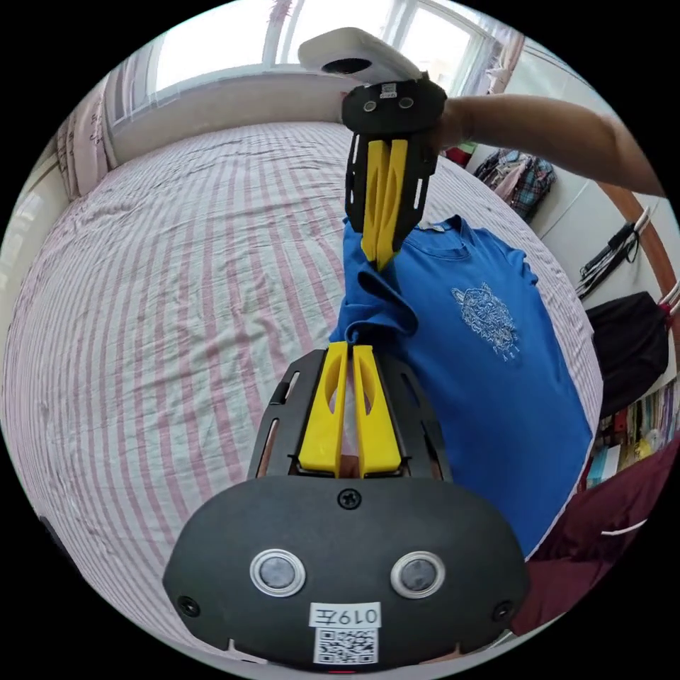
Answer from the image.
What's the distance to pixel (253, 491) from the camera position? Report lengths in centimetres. 5 centimeters
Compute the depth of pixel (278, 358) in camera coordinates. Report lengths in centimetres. 22 centimeters
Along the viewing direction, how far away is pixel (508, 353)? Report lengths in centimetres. 27 centimeters
